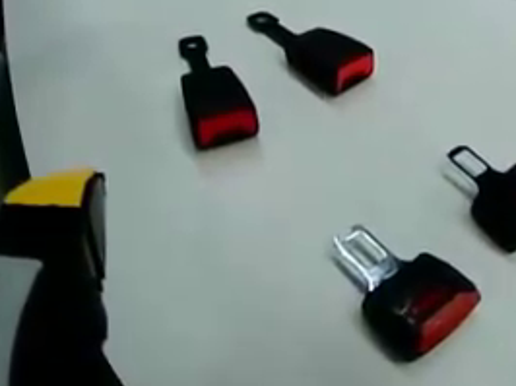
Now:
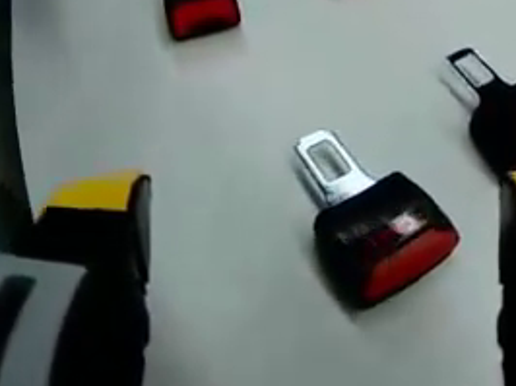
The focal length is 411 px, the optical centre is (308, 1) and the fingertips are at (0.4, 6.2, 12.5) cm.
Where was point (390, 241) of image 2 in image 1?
[430, 305]
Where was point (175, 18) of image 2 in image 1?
[199, 130]
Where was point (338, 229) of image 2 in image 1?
[385, 302]
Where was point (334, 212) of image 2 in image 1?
[378, 290]
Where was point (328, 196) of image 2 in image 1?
[369, 279]
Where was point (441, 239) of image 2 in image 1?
[467, 300]
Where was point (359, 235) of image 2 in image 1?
[404, 304]
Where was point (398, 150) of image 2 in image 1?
[416, 235]
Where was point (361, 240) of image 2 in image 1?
[407, 307]
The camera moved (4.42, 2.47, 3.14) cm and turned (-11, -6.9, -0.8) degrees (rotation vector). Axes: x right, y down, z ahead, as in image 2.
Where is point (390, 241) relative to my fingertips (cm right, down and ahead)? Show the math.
Same point in image 1: (430, 305)
Lens distortion: too large to triangulate
Estimated depth ≈ 13.5 cm
Right of the camera ≈ 3.1 cm
Down from the camera ≈ 9.1 cm
From the fingertips = (right, down, depth) - fingertips = (3.1, 9.1, 13.5) - (0.4, 6.2, 12.5) = (2.7, 2.9, 1.0) cm
Would closing now pinch that exact spot? no
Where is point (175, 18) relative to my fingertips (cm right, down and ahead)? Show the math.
Same point in image 1: (199, 130)
Lens distortion: small
With the camera's turn undone = (199, 130) rotated by (11, 6.9, 0.8) degrees = (253, 44)
Parallax in x = 253 - 175 = 78 px
Pixels from centre = 253 - 308 = -55 px
Depth = (focal length · move right - pixels from centre · move ahead) / parallax = (411 · 4.42 - (-55) · 3.14) / 78 = (1816.62 - (-172.7)) / 78 = 1989.32 / 78 = 25.5 cm
Right of the camera ≈ -8.6 cm
Down from the camera ≈ 1.1 cm
From the fingertips = (right, down, depth) - fingertips = (-8.6, 1.1, 25.5) - (0.4, 6.2, 12.5) = (-9.0, -5.1, 13.0) cm
Would closing now pinch that exact spot? no
